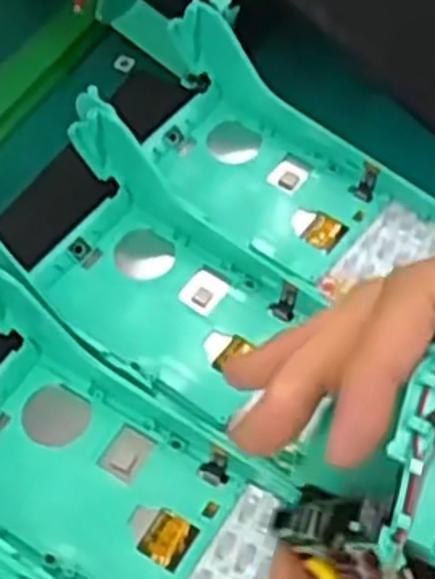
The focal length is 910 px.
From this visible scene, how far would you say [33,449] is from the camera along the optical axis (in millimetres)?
364

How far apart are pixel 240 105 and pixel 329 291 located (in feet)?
0.373

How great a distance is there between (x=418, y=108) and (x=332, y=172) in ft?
0.167

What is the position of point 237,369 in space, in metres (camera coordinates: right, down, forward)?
(0.009, 0.033, 0.376)

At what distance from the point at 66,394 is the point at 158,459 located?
0.048m

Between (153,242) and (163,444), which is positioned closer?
(163,444)

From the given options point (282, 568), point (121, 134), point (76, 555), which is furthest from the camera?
point (121, 134)

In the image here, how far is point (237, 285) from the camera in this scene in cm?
39.7

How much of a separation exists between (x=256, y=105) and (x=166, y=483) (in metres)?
0.189

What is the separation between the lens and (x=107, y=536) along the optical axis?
344mm

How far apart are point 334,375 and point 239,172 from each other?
0.200m

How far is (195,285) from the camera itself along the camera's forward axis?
0.397 meters

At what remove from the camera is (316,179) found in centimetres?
42.9

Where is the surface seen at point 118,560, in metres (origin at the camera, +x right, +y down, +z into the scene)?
(-0.036, 0.099, 0.338)

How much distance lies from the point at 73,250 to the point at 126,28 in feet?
0.480

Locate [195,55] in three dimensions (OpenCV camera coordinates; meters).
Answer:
(-0.011, -0.115, 0.438)

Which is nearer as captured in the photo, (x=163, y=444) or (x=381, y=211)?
(x=163, y=444)

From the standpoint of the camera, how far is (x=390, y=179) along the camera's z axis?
41.2 centimetres

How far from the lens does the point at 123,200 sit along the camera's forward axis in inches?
16.40

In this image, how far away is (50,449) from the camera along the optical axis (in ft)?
1.194

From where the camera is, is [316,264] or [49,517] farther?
[316,264]

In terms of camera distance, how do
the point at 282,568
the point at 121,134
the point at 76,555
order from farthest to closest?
the point at 121,134 → the point at 76,555 → the point at 282,568

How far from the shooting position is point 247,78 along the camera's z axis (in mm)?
430
